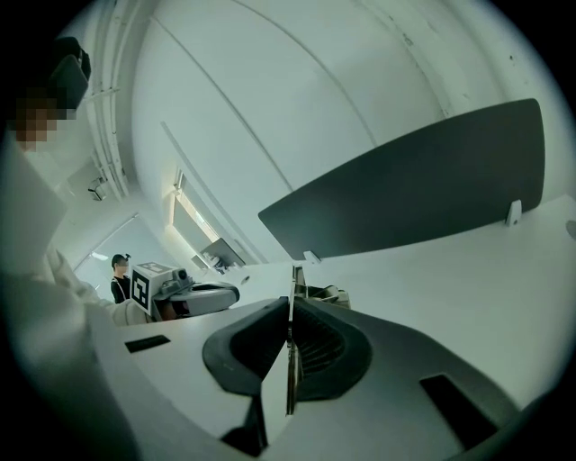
- the dark divider panel at [414, 194] vs point [336, 130] farther: Point [336, 130].
- distance to point [328, 271] minus distance to point [179, 284]: 221 mm.
- line length point [328, 271] to the dark divider panel at [414, 194]: 318 mm.
- depth reading for point [341, 191]: 286 mm.
